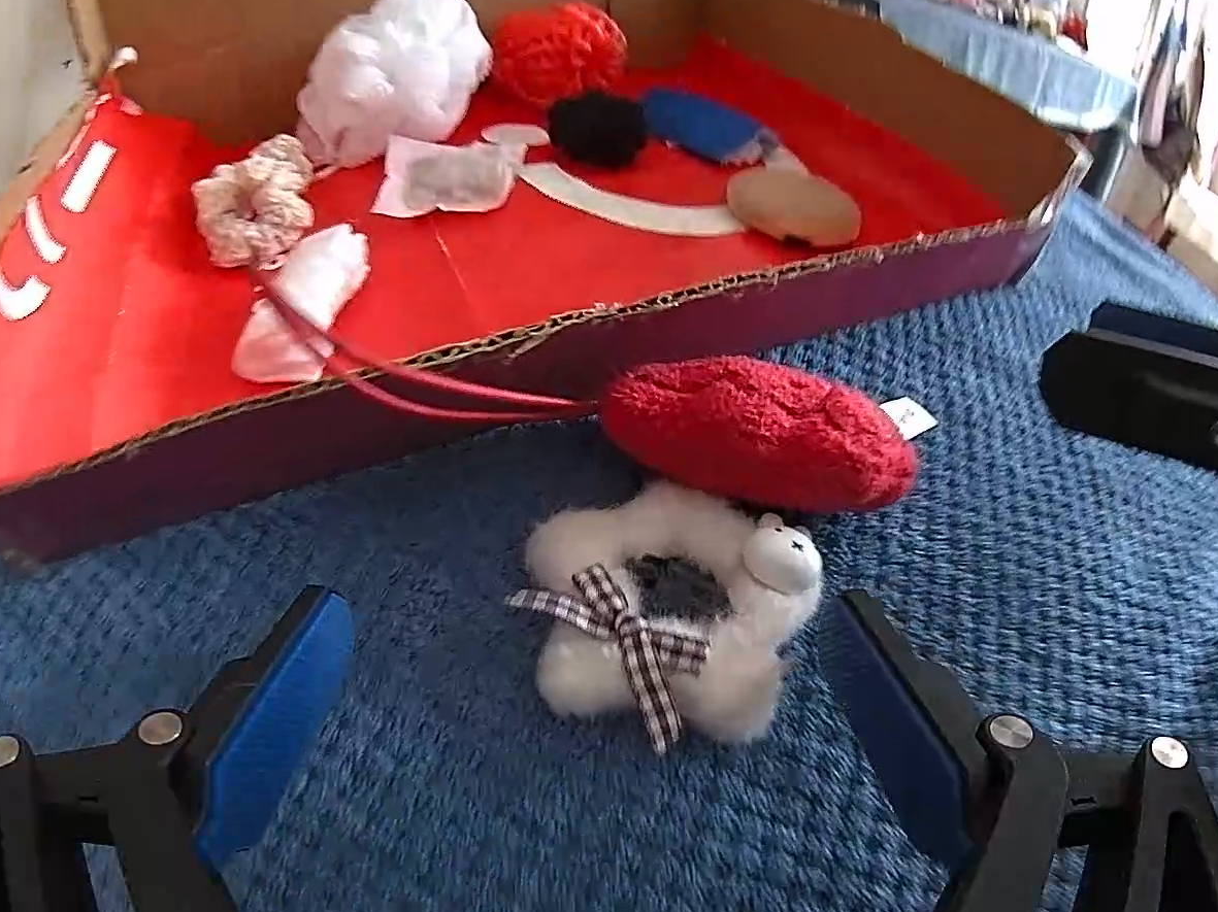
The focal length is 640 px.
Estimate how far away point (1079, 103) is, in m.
1.02
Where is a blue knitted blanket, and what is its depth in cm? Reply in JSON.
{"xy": [486, 897], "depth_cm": 8.8}
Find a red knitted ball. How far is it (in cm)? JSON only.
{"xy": [732, 427], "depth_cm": 12.3}
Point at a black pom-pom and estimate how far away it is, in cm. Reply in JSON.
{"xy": [600, 129], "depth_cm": 24.5}
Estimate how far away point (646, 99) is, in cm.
29.5
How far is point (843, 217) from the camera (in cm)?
22.3
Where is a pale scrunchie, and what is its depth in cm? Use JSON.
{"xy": [252, 208], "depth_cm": 20.1}
